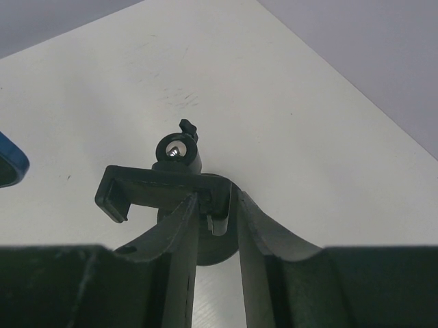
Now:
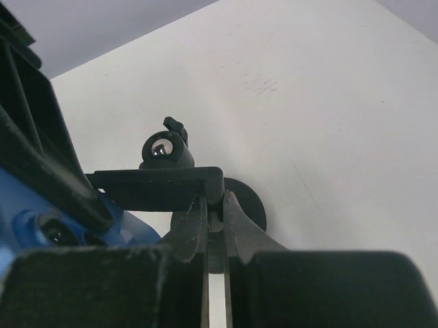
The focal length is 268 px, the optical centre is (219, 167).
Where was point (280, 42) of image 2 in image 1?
[197, 55]
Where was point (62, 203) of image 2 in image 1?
moved
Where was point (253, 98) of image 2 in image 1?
[176, 113]
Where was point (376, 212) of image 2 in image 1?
[294, 216]
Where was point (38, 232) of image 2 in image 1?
moved
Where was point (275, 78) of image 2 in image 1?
[196, 93]
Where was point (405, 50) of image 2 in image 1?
[305, 68]
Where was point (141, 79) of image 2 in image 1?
[48, 93]
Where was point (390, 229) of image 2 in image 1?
[305, 230]
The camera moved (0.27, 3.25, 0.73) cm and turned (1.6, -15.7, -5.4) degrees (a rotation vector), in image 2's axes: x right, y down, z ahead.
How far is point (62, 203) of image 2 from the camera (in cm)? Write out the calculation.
In image 1: it moved, so can't triangulate
Depth: about 9.4 cm
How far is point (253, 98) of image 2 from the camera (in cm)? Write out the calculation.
In image 1: (176, 113)
Lens distortion: small
With the camera's turn undone = (176, 113) rotated by (-1.6, 15.7, 5.4) degrees = (255, 121)
Parallax in y = 121 - 98 = 23 px
Pixels from centre = 121 - 167 = -46 px
Depth = (focal length * move down - pixels from centre * move ahead) / parallax = (268 * 3.25 - (-46) * 0.73) / 23 = (871 - (-33.58)) / 23 = 904.58 / 23 = 39.3 cm
